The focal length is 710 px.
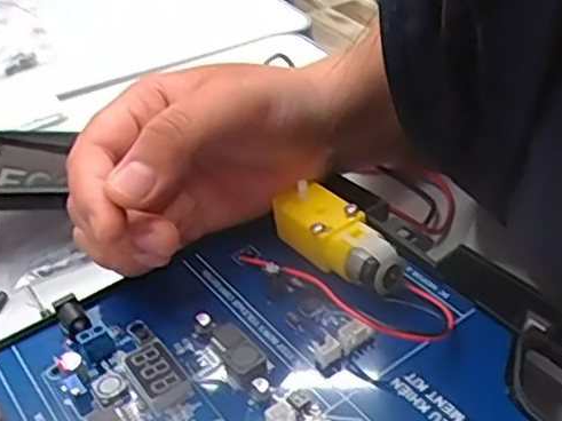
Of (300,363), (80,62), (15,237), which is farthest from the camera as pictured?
(80,62)

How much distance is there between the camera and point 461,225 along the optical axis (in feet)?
1.164

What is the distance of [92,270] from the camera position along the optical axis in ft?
1.160

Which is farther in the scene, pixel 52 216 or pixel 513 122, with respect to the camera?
pixel 52 216

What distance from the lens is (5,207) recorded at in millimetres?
343

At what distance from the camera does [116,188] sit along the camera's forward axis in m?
0.225

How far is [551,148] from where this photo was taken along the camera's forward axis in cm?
25.6

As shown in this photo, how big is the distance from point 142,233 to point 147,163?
2.4cm

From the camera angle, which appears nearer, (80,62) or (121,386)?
(121,386)

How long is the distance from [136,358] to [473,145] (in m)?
0.152

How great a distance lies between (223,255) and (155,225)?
6.7cm

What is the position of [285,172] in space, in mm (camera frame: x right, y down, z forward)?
(2, -16, 289)

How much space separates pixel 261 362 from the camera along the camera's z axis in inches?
9.57

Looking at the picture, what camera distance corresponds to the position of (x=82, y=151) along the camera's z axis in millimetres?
244

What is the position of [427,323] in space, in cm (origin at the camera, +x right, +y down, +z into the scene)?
(5.3, 4.1, 25.2)

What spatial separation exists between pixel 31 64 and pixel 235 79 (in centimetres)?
31.0

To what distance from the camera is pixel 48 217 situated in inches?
14.32

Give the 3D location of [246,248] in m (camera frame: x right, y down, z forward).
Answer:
(-0.014, 0.016, 0.299)

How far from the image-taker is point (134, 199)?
0.738ft

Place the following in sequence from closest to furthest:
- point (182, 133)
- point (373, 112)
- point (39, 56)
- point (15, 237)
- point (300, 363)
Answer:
point (182, 133), point (300, 363), point (373, 112), point (15, 237), point (39, 56)

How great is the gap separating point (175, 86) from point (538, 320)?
0.163m
